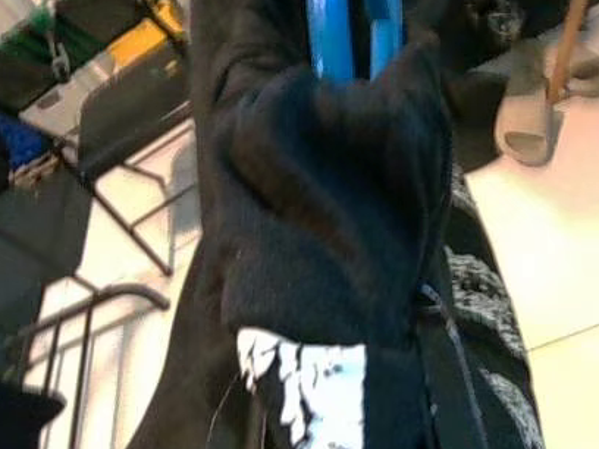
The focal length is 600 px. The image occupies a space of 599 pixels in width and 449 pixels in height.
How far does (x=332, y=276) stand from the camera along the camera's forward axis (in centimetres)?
7.6

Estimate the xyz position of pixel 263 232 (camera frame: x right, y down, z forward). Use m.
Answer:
(-0.005, 0.001, 0.080)

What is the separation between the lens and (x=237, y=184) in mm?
86

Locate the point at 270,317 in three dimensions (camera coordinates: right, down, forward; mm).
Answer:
(-3, 11, 72)

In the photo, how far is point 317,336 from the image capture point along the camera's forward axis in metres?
0.071

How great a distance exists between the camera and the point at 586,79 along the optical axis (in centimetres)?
126.2

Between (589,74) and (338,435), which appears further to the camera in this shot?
(589,74)

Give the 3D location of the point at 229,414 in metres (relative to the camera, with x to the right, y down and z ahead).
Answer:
(-0.008, 0.022, 0.071)

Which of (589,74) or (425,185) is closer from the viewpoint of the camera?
(425,185)

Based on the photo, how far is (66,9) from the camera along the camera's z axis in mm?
1124

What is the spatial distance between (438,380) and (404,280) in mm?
15

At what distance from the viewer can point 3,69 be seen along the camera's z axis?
3.942 ft

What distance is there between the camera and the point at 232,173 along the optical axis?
86 mm

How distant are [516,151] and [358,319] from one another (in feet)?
4.103

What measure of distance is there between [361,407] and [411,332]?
0.015 meters

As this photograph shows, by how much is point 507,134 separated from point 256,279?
1.258m

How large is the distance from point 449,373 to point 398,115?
36mm

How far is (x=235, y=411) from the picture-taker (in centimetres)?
7.1

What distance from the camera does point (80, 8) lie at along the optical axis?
1.132 meters

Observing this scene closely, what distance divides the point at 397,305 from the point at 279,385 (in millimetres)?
19
